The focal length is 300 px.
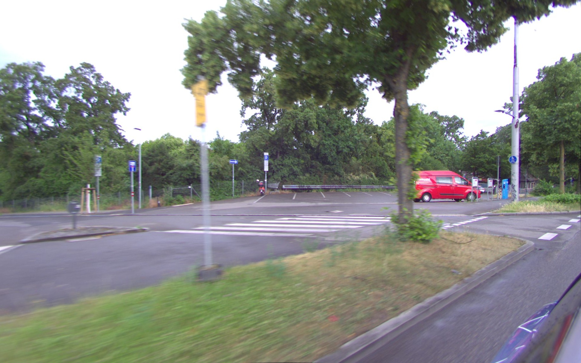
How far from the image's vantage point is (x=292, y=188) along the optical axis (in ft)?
96.0

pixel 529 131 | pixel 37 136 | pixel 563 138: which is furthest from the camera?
pixel 37 136

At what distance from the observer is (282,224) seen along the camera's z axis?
11.3m

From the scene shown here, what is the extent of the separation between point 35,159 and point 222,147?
21513 millimetres

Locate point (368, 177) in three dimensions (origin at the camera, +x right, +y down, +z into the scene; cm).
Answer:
(1018, -4, 3739)

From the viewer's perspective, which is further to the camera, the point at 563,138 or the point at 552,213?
the point at 563,138

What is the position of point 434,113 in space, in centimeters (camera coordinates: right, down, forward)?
(3519, -1468, 7126)

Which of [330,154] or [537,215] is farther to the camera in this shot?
[330,154]

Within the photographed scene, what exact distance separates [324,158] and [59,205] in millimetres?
26420

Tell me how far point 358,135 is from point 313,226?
21.7 meters

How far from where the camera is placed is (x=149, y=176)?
79.8 ft

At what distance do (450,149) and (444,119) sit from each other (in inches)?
612

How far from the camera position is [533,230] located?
29.7ft

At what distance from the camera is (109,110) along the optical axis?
1321 inches

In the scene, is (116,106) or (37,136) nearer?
(116,106)

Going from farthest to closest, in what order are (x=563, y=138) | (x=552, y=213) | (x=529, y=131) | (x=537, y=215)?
(x=529, y=131)
(x=563, y=138)
(x=552, y=213)
(x=537, y=215)

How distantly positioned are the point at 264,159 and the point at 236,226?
16.0m

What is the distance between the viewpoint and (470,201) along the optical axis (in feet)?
64.0

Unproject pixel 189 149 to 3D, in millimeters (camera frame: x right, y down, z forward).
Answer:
(-7991, -2273, 24781)

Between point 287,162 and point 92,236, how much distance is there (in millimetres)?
20293

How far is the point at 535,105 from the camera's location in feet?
64.5

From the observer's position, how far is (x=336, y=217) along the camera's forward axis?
510 inches

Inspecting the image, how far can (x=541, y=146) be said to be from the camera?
22449 mm
